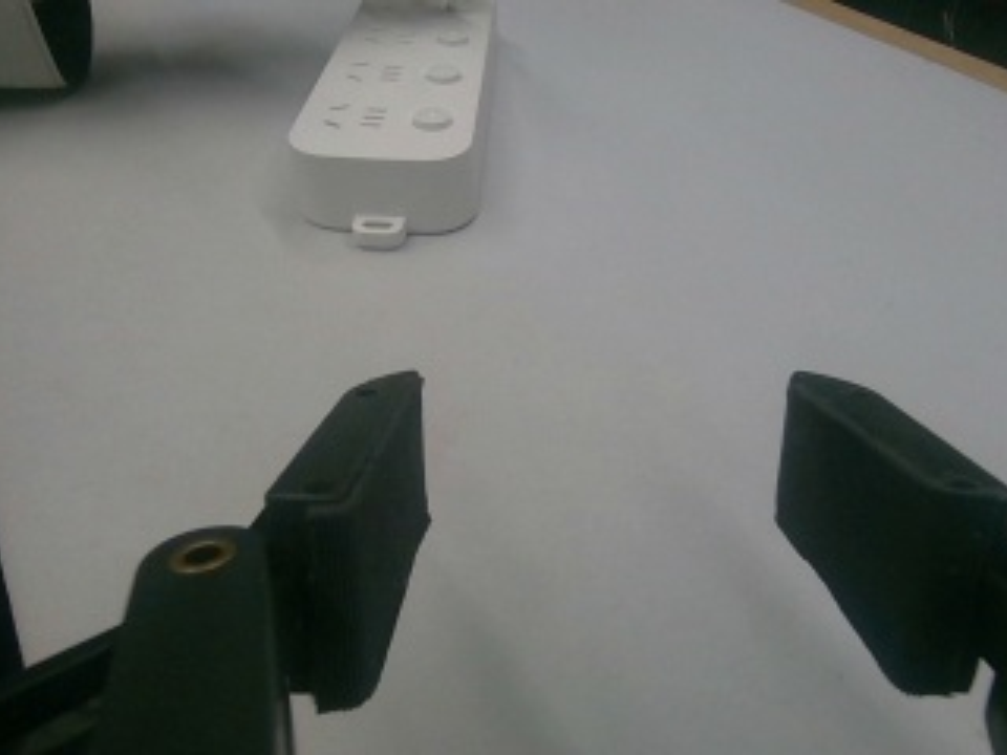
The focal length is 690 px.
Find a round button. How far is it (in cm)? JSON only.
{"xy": [432, 117], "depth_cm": 25.8}
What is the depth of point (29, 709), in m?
0.060
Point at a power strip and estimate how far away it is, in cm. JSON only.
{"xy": [388, 139], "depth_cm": 24.7}
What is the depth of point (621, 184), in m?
0.292
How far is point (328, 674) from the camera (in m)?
0.074
